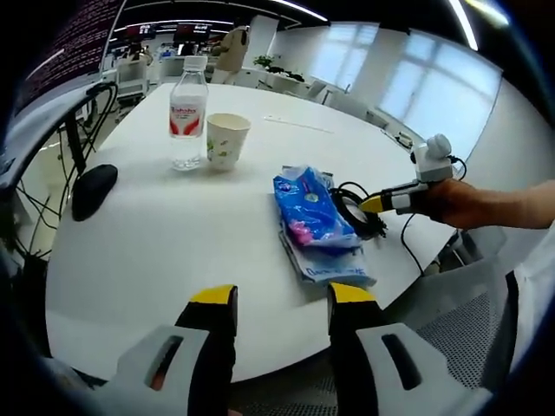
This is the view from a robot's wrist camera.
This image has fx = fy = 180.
> Is the point at <223, 71> nearer to the point the photo was taken from than the point at <236, 101>? True or false?
False.
> Of the point at <422, 125> and the point at <191, 109>, which has the smaller depth?
The point at <191, 109>.
> Which has more distance from the camera: the point at <212, 75> or the point at <301, 331>?
The point at <212, 75>.
> If I'm looking through this camera, how far away is the point at <395, 332>?
About 53 mm.
